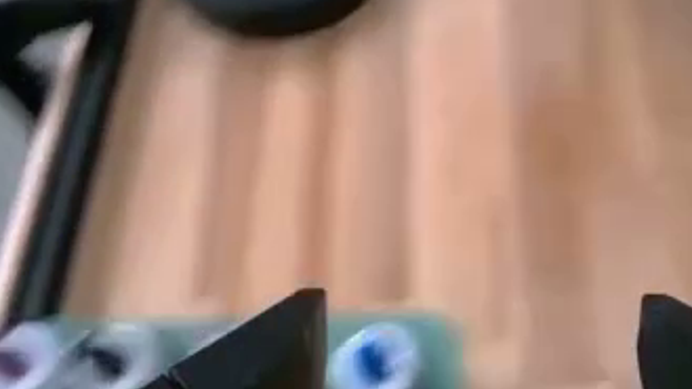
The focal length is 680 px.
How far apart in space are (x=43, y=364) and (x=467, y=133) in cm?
24.2

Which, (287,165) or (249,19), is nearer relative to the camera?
(287,165)

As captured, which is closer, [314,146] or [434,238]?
[434,238]

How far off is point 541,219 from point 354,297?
10.7 cm

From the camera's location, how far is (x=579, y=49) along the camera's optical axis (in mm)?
405

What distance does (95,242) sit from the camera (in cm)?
39.5

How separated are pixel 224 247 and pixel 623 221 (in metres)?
0.215

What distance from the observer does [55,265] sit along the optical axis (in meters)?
0.380

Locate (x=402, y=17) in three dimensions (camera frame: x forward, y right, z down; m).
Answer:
(0.442, 0.038, -0.114)

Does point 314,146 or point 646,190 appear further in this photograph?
point 314,146

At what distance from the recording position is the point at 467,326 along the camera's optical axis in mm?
332

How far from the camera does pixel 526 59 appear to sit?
1.339 feet

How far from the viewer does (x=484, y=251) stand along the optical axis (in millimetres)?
351

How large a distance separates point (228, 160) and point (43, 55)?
0.505ft

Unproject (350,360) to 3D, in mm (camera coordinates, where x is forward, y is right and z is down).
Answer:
(232, 2, 56)

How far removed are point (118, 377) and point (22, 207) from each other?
189mm

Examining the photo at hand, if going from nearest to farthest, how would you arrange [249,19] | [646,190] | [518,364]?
1. [518,364]
2. [646,190]
3. [249,19]

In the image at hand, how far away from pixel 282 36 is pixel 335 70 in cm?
4.6

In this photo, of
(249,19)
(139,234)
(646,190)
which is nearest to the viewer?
(646,190)

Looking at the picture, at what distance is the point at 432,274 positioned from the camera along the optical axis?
350 millimetres

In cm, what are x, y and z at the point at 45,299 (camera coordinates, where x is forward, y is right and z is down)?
(36.9, -15.2, 5.4)

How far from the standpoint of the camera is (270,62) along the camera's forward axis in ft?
1.444

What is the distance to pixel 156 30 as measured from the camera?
1.536ft
